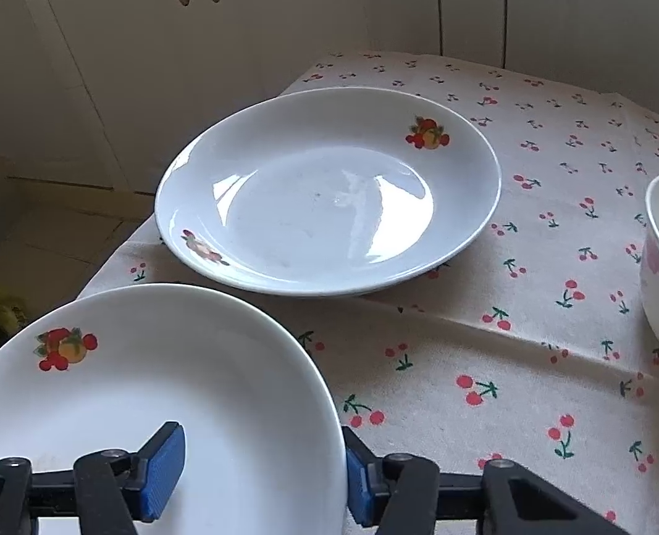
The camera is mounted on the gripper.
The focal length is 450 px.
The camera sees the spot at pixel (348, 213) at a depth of 25.6 cm.
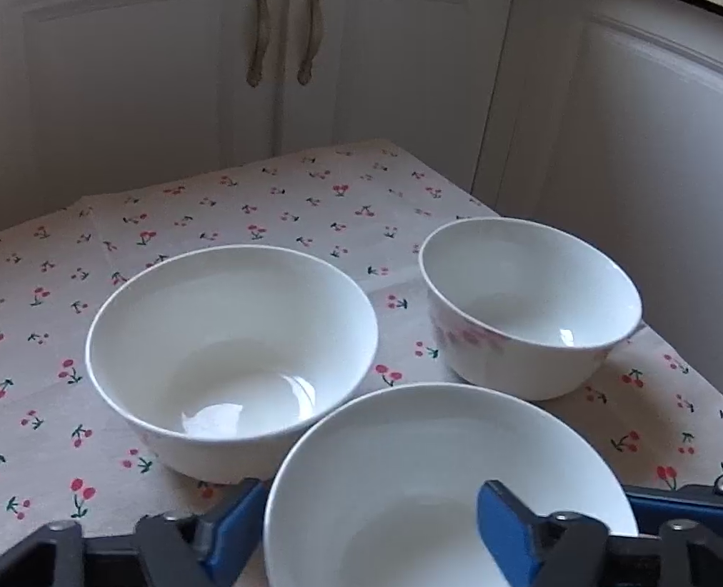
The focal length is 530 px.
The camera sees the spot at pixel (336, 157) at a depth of 45.8 cm.
